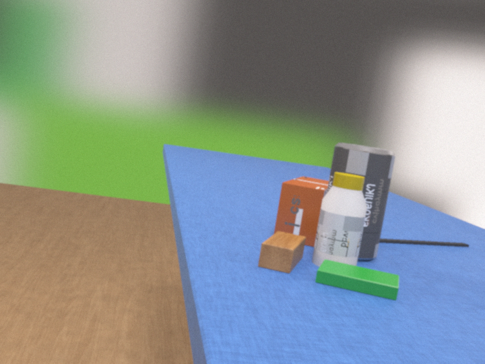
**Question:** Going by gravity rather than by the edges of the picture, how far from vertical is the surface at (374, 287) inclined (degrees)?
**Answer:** 0

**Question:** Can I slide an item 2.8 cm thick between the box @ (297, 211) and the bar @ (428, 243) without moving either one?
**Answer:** yes

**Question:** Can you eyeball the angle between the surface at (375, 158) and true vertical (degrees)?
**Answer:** 0

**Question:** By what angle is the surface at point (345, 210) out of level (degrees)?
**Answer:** 90

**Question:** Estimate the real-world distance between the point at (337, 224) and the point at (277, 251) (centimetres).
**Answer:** 7.3

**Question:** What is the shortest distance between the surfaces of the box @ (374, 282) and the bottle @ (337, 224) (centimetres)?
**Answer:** 1.2

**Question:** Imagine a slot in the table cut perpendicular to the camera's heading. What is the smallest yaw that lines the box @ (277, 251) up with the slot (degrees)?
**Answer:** 75

